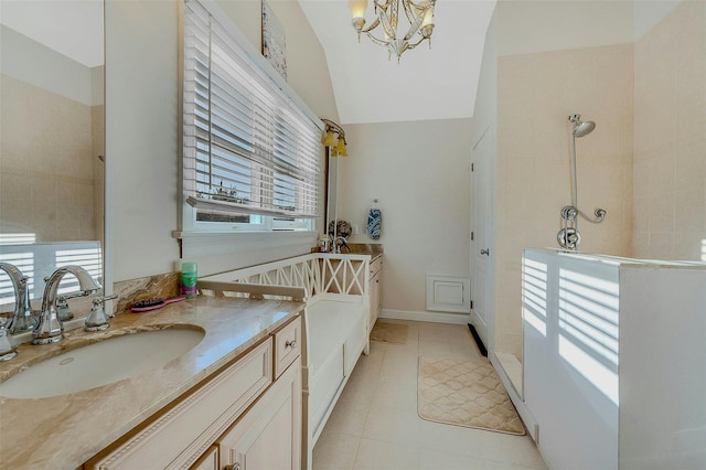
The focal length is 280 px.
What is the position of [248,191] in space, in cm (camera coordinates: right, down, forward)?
(-64, -27, 174)

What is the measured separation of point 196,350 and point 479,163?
301cm

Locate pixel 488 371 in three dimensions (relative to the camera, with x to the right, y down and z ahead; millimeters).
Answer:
(1113, 1122, 2328)

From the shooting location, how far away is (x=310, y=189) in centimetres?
275

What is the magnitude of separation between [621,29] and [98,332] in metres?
3.67

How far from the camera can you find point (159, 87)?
116 cm

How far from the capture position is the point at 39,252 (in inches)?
31.5

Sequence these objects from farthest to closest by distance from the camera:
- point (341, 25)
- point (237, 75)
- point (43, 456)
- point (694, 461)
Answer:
point (341, 25), point (237, 75), point (694, 461), point (43, 456)

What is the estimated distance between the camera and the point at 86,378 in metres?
0.74

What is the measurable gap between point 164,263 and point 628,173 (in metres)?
3.19

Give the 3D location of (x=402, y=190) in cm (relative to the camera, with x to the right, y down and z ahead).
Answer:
(62, -56, 354)

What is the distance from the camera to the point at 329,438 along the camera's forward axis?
1.60m

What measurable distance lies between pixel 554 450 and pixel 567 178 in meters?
1.92

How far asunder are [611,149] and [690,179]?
61 cm

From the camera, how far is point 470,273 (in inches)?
133

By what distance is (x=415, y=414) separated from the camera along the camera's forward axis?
5.91 ft

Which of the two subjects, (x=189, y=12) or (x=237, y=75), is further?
(x=237, y=75)

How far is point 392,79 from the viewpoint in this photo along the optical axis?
3182 millimetres

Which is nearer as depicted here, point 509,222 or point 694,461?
point 694,461

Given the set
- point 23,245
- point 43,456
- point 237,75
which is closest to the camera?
point 43,456

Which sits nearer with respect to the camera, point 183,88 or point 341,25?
point 183,88

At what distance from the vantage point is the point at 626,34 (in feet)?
7.20

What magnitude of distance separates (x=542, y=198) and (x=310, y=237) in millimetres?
2071
